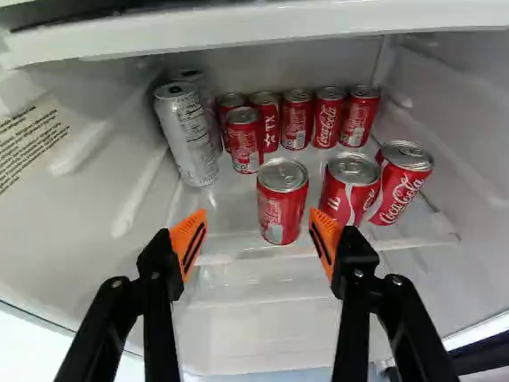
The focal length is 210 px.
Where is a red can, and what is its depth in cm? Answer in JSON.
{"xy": [282, 202], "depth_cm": 21.7}
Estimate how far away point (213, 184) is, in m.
0.391
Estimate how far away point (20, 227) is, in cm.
12.5
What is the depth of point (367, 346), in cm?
8.5
